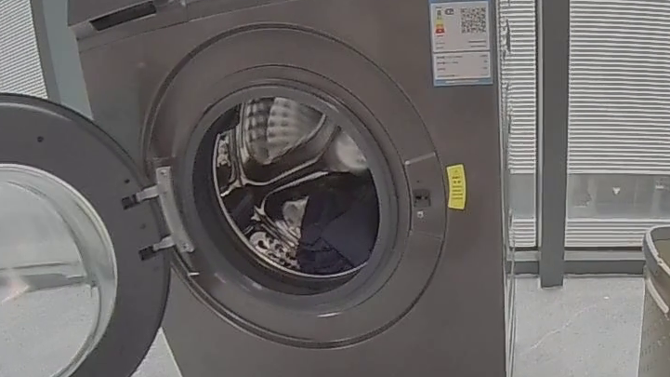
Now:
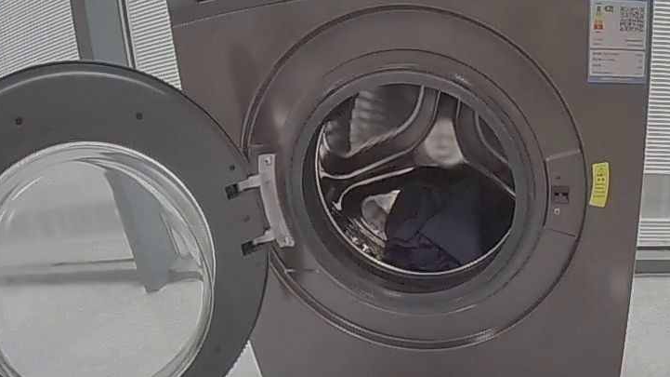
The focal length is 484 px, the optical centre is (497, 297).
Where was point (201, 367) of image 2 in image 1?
[102, 362]
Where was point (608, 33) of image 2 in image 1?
[450, 36]
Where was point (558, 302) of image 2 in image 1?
[433, 304]
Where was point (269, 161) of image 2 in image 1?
[165, 173]
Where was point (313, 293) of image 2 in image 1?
[215, 295]
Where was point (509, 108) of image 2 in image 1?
[366, 115]
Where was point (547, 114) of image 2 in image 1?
[401, 120]
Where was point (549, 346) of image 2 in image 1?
[431, 347]
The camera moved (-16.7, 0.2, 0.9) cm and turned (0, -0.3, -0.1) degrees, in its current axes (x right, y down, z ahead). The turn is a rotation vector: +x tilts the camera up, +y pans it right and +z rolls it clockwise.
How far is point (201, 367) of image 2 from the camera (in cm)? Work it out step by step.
Match in image 1: (102, 362)
Lens distortion: too large to triangulate
Depth by eye ≈ 56.0 cm
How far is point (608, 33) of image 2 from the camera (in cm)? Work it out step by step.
Match in image 1: (450, 36)
Lens distortion: too large to triangulate
Depth by eye ≈ 47.8 cm
